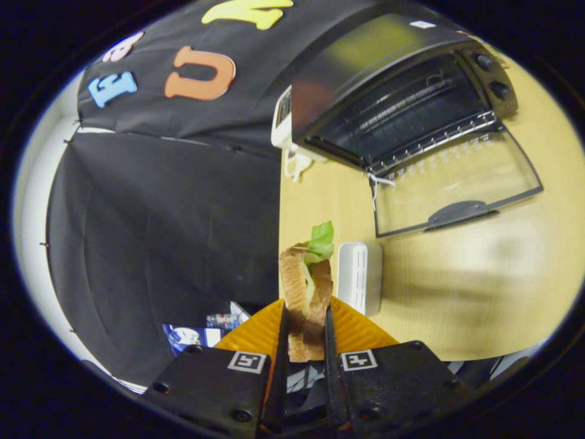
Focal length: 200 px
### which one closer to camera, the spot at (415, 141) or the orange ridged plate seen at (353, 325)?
The orange ridged plate seen at (353, 325).

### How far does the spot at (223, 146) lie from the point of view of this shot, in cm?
84.9 centimetres.

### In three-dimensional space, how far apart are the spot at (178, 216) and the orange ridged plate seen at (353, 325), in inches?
35.3 inches.

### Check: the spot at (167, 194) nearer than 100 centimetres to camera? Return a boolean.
True

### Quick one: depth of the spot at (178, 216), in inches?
31.1 inches.

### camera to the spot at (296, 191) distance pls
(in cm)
66.5 centimetres.

